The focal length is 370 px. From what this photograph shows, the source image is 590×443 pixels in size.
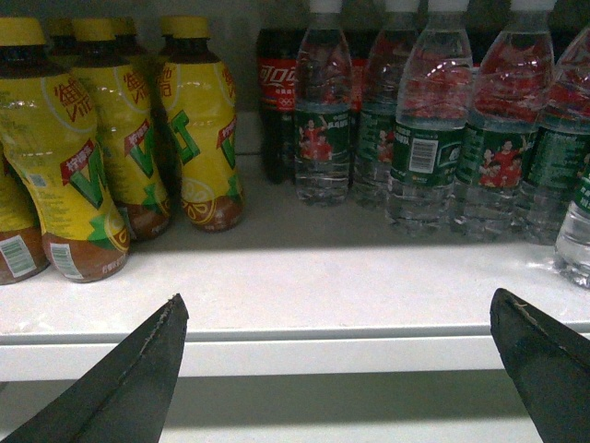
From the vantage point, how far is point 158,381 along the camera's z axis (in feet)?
0.268

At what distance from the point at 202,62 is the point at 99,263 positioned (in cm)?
19.5

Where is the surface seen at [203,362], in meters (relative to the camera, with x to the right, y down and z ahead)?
(-0.077, 0.099, 0.280)

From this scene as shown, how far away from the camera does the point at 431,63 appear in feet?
1.036

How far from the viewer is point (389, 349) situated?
0.923 ft

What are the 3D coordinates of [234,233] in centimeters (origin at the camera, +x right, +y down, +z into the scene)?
(-7.6, 0.3, 40.1)

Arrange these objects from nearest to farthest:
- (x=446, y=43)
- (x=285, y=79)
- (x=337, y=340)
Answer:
(x=337, y=340), (x=446, y=43), (x=285, y=79)

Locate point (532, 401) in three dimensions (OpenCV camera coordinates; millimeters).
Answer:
(53, 40, 86)

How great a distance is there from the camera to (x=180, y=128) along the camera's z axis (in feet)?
1.105

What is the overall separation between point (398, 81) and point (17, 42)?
1.019 feet

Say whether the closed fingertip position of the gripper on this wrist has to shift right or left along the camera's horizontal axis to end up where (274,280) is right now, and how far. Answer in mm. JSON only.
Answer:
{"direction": "left", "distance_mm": 36}

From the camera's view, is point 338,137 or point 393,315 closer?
point 393,315

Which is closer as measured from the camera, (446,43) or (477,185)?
(446,43)

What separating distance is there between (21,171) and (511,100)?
0.394 m

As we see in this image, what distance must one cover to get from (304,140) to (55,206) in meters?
0.246

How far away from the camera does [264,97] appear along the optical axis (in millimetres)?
452

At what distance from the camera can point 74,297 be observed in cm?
31.0

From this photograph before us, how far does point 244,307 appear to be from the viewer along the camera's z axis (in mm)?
303

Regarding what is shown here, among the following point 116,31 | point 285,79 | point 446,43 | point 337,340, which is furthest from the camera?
point 285,79

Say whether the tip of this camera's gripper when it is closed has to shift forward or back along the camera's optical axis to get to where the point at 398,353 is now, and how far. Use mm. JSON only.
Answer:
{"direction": "forward", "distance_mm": 183}

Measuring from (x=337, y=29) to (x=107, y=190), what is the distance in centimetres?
27.0

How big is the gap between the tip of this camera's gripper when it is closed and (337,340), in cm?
19.2

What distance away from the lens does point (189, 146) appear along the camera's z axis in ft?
1.134

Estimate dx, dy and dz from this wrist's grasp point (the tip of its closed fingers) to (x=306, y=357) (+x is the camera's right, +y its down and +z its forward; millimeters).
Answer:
(-7, 74, 182)

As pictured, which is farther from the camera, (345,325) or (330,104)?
(330,104)

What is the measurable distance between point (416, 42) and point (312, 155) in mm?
152

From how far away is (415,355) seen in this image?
28.4cm
